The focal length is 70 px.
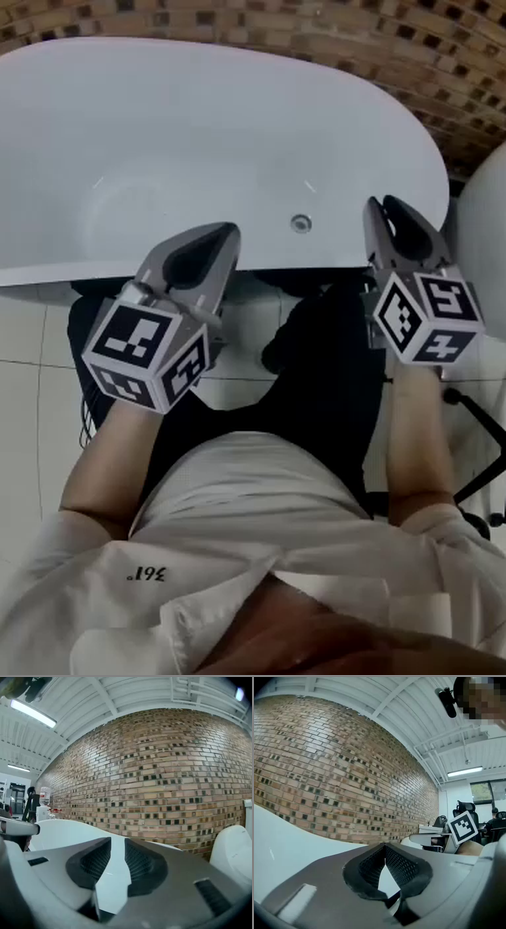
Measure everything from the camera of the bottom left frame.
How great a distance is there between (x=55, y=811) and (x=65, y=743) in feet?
6.910

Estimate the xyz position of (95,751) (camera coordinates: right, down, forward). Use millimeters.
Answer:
(-451, -783, 925)

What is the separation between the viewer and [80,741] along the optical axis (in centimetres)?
111.1

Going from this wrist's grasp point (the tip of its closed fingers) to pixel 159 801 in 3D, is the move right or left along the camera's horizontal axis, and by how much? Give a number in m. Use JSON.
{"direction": "right", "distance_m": 0.314}

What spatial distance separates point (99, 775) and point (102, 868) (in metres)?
0.945

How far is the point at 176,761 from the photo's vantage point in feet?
1.965

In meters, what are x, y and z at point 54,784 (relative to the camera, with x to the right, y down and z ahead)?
(-1.730, -0.464, 1.315)

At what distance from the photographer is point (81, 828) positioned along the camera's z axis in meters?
0.791

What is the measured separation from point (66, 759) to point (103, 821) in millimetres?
1679

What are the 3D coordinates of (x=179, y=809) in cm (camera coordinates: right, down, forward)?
(46.4, 5.9, 58.0)

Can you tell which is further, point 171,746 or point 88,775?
point 88,775

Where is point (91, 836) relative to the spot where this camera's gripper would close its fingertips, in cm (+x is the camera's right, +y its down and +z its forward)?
(-37.4, 34.3, 65.1)

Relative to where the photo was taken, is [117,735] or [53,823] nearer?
[53,823]

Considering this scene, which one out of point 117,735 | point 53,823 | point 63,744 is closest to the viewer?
point 53,823

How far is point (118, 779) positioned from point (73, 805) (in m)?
0.803

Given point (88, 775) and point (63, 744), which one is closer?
point (88, 775)

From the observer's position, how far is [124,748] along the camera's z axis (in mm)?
778

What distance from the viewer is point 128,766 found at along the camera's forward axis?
0.747m

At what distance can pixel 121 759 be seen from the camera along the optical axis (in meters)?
0.776

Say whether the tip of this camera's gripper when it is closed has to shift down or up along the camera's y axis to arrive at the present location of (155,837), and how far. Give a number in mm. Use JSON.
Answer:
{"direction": "down", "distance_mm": 258}

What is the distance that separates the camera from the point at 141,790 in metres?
0.692

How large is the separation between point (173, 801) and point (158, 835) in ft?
1.069

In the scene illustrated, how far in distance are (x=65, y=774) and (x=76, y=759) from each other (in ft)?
1.241

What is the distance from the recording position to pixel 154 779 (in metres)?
0.660

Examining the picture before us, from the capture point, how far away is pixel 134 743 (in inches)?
29.23

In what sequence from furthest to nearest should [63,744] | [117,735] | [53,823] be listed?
[63,744]
[117,735]
[53,823]

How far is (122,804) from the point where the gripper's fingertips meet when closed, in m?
0.639
